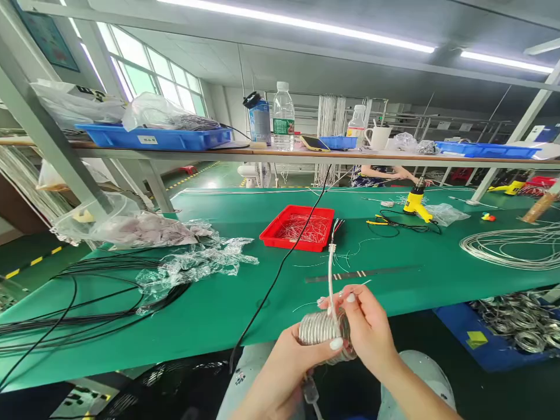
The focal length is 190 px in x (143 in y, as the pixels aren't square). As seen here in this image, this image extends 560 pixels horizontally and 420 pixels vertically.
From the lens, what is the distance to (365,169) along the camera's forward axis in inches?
57.40

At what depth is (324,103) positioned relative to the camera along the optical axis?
2.137 metres

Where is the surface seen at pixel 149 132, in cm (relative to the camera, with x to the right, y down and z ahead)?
(-28.8, -23.4, 50.8)

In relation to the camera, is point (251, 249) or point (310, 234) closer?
point (251, 249)

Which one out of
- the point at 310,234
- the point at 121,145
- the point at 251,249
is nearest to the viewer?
the point at 121,145

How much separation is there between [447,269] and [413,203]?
522 mm

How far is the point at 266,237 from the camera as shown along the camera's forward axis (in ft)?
2.402

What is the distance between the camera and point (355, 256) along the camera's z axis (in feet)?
2.120

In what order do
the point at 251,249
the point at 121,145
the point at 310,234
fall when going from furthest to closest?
the point at 310,234, the point at 251,249, the point at 121,145

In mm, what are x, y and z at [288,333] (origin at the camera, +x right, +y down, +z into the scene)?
(12, 217, 256)

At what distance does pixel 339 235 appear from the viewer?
0.789 metres

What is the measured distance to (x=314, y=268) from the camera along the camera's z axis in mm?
593

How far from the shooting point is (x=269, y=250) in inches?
28.36

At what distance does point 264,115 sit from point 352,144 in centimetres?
31.7

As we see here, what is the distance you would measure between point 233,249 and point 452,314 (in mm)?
1324

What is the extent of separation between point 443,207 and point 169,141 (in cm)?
137.5

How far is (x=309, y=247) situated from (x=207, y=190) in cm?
99.9

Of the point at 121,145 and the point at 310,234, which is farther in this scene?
the point at 310,234

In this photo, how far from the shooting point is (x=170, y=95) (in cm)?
447.8

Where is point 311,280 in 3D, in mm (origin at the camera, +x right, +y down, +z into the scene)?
(94, 277, 552)

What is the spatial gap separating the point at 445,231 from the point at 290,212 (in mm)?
796

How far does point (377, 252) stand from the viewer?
0.655 meters
